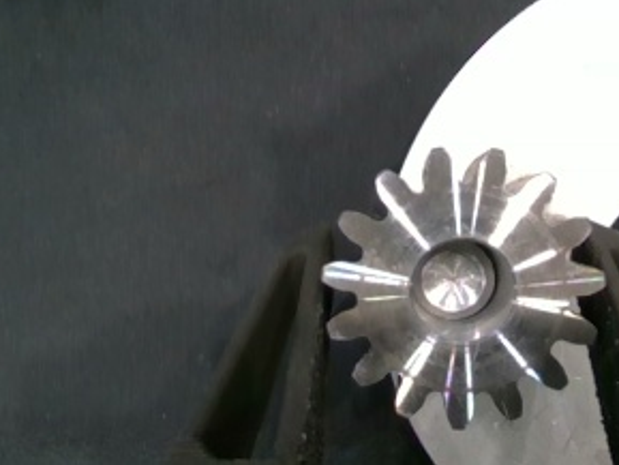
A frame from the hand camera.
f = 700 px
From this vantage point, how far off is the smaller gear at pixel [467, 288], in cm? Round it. 10cm
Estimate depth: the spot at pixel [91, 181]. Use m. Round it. 0.16m
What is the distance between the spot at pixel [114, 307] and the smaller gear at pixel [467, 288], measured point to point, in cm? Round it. 9cm
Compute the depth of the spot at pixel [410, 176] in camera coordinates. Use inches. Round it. 6in
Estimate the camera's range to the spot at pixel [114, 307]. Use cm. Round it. 17cm
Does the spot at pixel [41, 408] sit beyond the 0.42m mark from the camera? No
